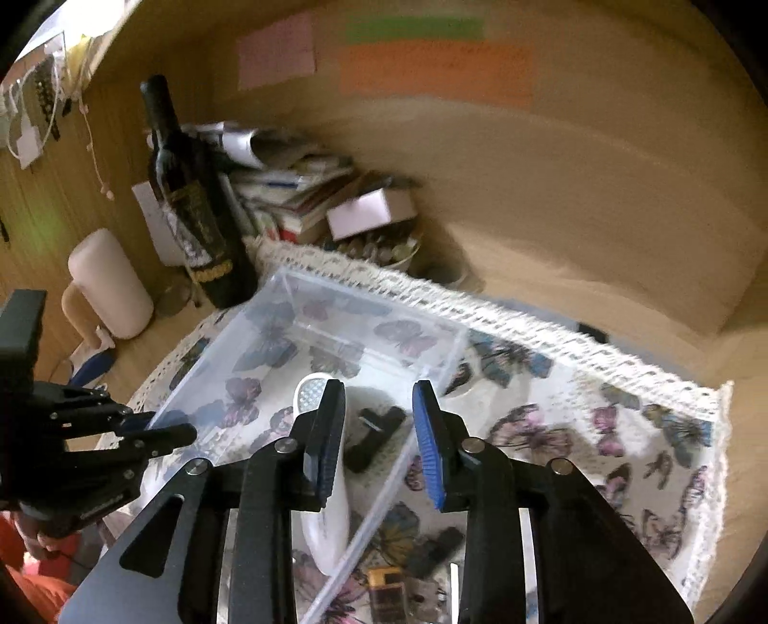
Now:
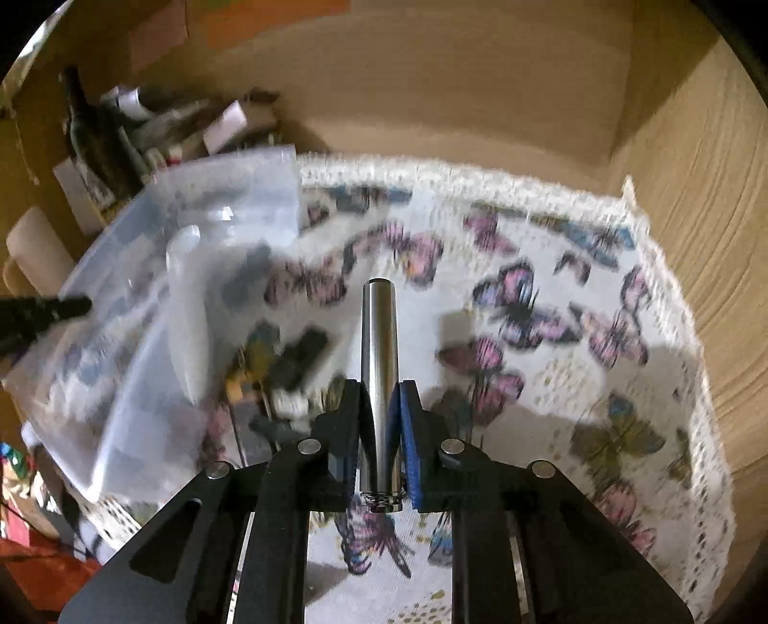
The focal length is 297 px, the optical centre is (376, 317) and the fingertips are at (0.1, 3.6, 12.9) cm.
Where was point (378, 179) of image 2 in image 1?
[523, 340]
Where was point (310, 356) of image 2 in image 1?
[445, 550]
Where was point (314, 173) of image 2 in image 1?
[460, 311]
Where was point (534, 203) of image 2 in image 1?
[650, 391]
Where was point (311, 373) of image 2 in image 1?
[442, 564]
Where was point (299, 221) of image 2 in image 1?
[445, 382]
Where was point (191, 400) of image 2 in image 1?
[321, 567]
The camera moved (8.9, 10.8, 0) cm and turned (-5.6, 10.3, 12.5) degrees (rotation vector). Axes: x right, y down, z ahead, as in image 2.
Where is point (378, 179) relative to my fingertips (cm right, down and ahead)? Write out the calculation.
Match in image 1: (523, 340)
Lens distortion: too large to triangulate
Depth ≈ 27.7 cm
Right of the camera ≈ 0.2 cm
Down from the camera ≈ -14.0 cm
Offset = (right, down, depth) − fingertips = (0.2, -14.0, 27.7) − (0.1, 3.6, 12.9) = (0.1, -17.6, 14.8) cm
Would the fingertips close on that exact spot? no
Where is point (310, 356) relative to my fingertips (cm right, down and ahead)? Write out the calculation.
Match in image 1: (445, 550)
Lens distortion: too large to triangulate
Depth ≈ 17.6 cm
Right of the camera = (x − centre x) × depth / focal length = (310 − 376) × 17.6 / 297 = -3.9 cm
Down from the camera = (y − centre y) × depth / focal length = (356 − 317) × 17.6 / 297 = 2.3 cm
Offset = (right, down, depth) − fingertips = (-3.9, 2.3, 17.6) − (0.1, 3.6, 12.9) = (-4.0, -1.3, 4.7) cm
Would the fingertips close on that exact spot? no
